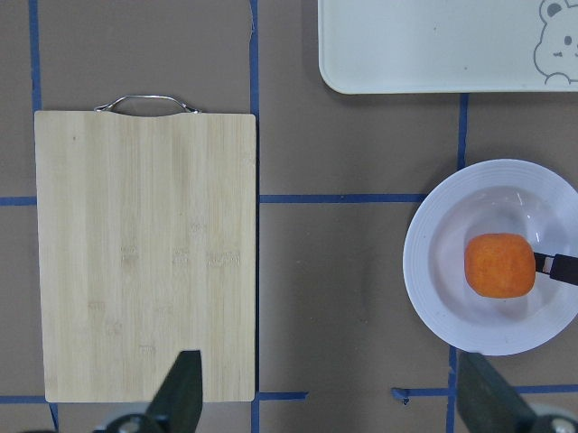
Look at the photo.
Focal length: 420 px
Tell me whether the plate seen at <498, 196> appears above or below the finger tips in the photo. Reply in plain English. The plate seen at <498, 196> appears above the finger tips in the photo.
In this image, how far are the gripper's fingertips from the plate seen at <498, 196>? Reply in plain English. Distance from the claw tips to the plate seen at <498, 196> is estimated at 0.391m.
